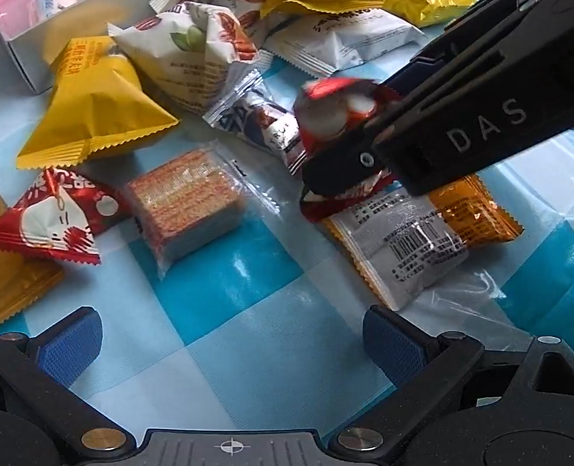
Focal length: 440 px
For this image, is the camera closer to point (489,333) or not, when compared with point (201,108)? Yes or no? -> Yes.
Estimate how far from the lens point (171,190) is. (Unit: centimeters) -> 17.5
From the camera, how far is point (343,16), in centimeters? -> 23.8
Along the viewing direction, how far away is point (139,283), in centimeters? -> 17.3
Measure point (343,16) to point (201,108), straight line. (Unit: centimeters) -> 10.5
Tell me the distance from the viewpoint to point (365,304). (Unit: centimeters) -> 16.9
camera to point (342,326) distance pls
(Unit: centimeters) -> 16.4
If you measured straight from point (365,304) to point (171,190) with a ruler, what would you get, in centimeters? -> 9.1
